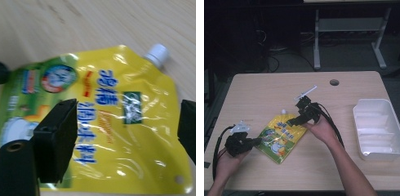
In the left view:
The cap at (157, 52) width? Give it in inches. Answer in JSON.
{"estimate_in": 0.9}
